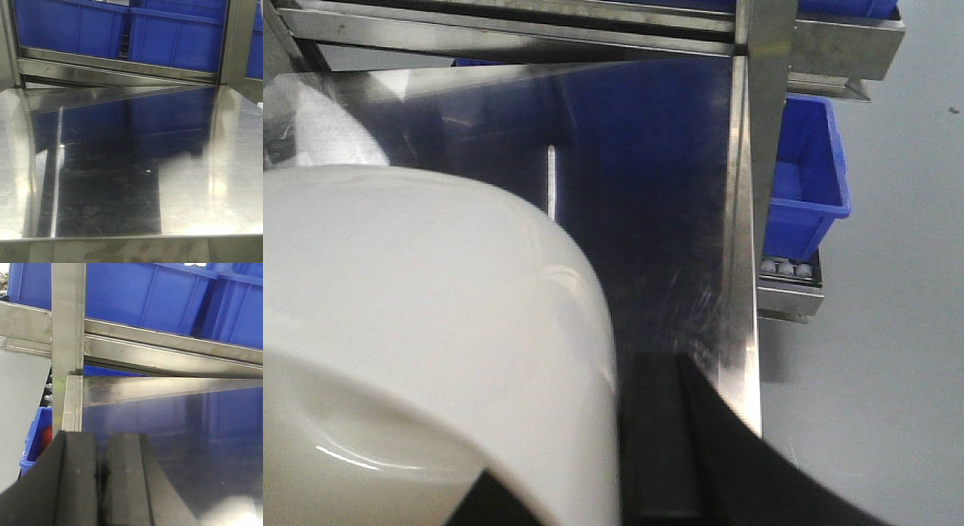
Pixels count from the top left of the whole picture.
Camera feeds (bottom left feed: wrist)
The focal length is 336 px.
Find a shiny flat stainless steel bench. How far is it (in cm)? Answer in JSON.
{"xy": [188, 438], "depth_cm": 41.2}
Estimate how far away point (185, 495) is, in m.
0.328
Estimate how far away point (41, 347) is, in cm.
68.4
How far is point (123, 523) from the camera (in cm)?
7.3
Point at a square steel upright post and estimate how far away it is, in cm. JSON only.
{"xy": [69, 301], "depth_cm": 60.7}
